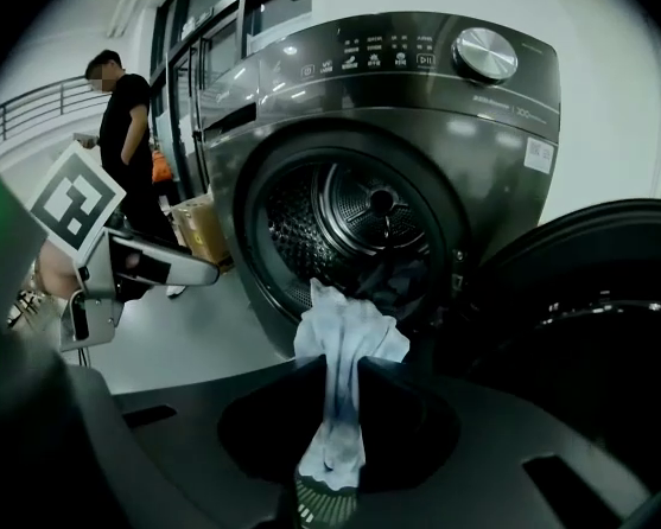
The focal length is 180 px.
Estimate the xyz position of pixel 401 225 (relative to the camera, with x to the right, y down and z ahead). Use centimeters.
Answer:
(28.3, -15.6, 67.5)

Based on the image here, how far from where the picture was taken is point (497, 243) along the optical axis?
169 millimetres

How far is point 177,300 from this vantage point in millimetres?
938

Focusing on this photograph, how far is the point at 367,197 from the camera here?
2.240 feet

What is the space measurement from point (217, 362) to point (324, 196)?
32.91 inches

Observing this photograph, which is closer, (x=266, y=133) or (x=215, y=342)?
(x=266, y=133)

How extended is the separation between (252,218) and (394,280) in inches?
14.89

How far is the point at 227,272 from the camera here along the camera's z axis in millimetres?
1171

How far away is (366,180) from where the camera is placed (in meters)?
0.651

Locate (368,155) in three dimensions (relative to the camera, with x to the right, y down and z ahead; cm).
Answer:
(4.6, -13.6, 20.2)

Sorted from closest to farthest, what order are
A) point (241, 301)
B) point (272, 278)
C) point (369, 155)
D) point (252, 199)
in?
1. point (369, 155)
2. point (252, 199)
3. point (272, 278)
4. point (241, 301)

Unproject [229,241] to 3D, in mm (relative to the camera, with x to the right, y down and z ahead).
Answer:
(-255, -59, 423)

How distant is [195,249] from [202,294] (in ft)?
1.188

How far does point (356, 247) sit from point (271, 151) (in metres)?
0.593

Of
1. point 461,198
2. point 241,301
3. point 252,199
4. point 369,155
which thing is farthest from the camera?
point 241,301

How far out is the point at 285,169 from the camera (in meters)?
0.263

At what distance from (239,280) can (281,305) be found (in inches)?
29.72

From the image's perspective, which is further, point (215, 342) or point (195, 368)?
point (215, 342)

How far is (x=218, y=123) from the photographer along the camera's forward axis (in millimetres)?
261

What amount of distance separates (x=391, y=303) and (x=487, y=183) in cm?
33.6

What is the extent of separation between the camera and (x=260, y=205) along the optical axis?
334mm

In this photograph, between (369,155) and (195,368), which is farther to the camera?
(195,368)

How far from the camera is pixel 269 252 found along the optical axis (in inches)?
17.59
